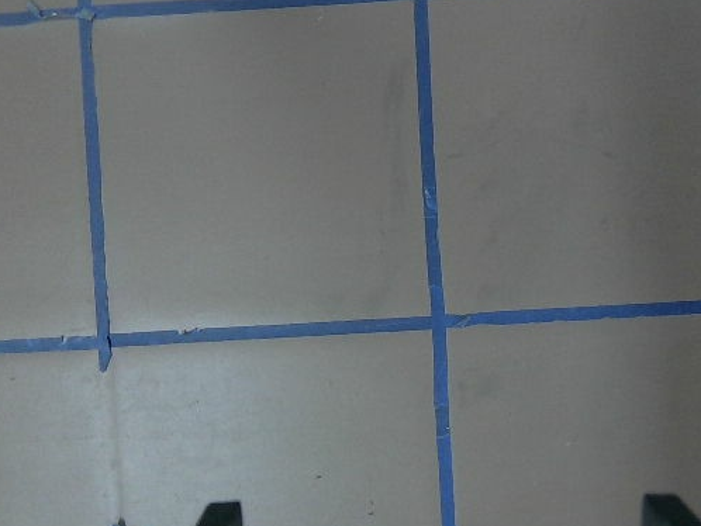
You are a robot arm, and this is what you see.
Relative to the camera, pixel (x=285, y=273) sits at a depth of 482 mm.
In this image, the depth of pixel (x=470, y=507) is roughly 476 mm.
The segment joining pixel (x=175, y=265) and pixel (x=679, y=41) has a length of 399 mm.
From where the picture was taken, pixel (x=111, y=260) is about 491 mm away.
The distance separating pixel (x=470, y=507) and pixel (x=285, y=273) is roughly 220 mm.
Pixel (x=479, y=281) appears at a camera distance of 473 mm.
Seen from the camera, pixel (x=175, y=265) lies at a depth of 488 mm.
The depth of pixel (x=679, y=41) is 460 mm.
